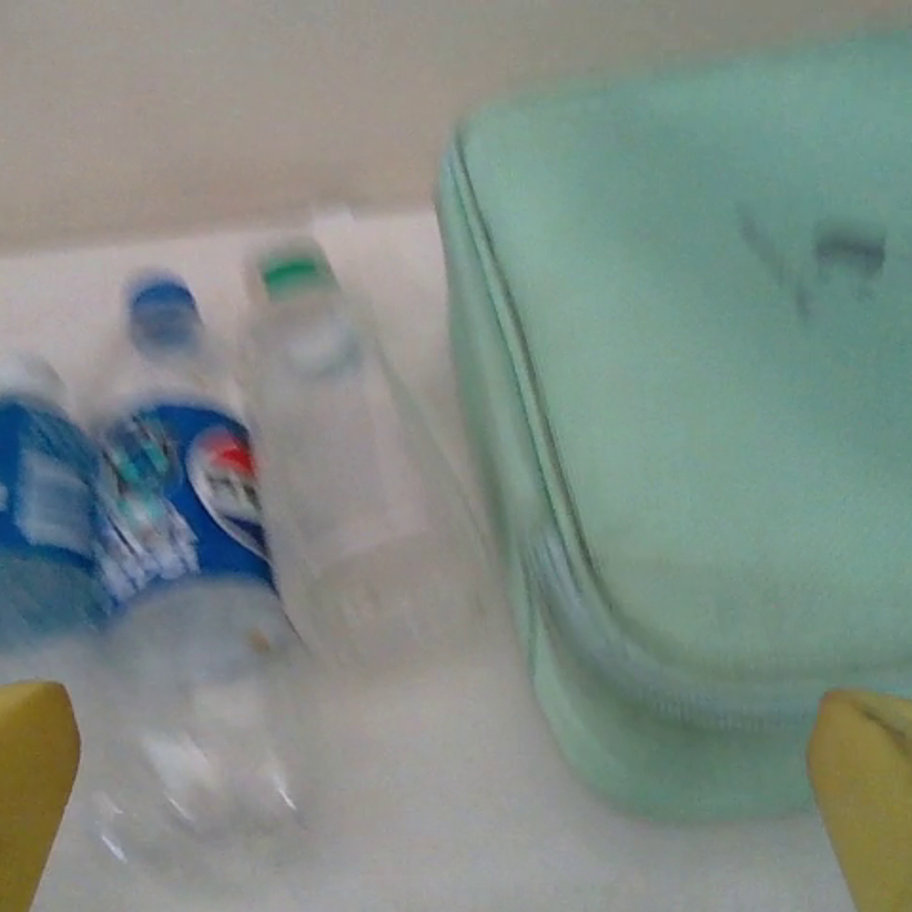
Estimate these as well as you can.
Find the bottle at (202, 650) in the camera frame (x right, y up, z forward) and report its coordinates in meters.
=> (-0.064, -0.054, 0.205)
